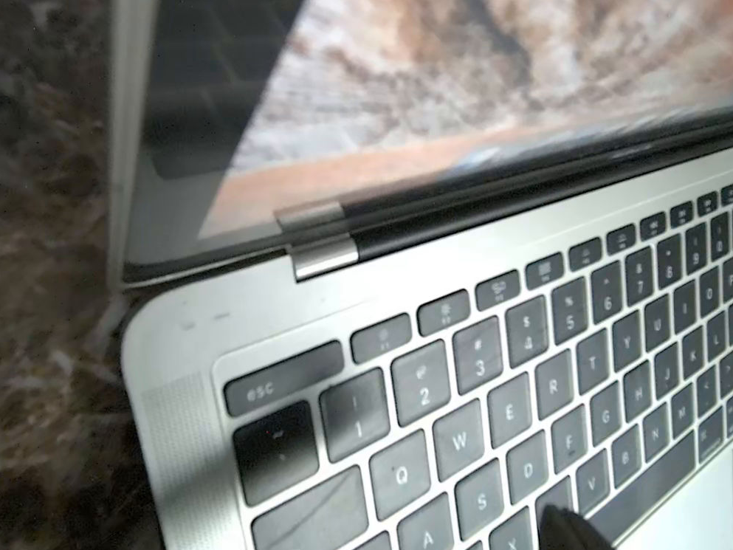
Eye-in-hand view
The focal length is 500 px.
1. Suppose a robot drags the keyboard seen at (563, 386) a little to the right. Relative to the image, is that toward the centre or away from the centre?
away from the centre
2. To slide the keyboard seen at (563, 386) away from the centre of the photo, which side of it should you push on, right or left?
left
